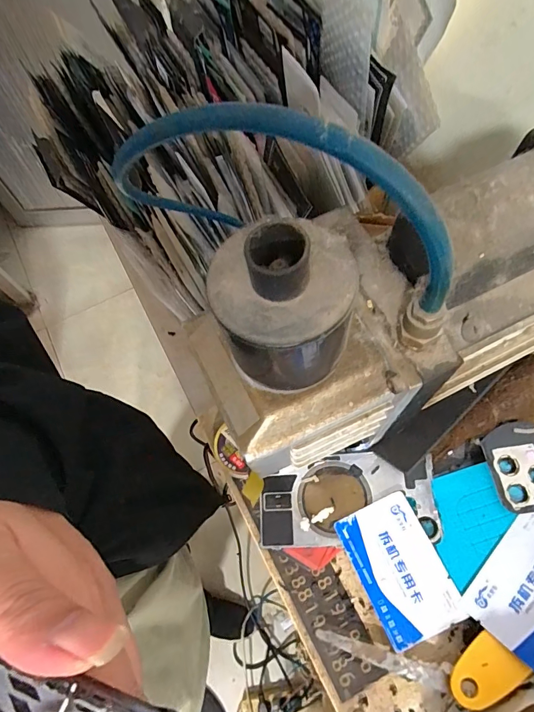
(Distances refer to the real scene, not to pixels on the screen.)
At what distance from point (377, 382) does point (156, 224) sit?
37.6 cm

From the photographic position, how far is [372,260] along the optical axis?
0.203m

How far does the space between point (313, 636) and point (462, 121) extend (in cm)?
46.4

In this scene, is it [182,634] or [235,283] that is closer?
[235,283]

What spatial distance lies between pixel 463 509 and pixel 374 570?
75mm

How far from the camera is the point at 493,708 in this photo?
22.3cm

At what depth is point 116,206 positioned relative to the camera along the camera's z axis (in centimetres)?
57.0

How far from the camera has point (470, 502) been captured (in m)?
0.275

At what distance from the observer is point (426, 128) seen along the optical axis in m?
0.441

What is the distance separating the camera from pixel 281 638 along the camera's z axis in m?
1.122

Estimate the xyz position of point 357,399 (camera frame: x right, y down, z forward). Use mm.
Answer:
(44, 22, 193)

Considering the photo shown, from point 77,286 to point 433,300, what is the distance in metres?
1.788

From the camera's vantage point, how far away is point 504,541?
0.260 m

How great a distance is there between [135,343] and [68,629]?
63.29 inches

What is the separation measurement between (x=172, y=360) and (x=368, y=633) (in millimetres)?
501

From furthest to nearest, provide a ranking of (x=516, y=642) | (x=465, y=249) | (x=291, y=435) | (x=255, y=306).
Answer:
(x=516, y=642) > (x=291, y=435) > (x=465, y=249) > (x=255, y=306)

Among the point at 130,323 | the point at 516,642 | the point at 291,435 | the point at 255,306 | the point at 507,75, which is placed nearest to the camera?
the point at 255,306

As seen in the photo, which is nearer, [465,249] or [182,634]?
[465,249]

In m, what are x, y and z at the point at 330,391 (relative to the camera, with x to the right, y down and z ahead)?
(0.030, 0.017, 0.186)

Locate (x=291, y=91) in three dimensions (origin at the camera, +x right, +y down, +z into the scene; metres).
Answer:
(0.030, -0.316, 0.505)

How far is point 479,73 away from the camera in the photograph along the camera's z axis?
0.378 meters

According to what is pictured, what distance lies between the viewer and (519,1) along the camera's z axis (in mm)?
336

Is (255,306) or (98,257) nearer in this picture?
(255,306)
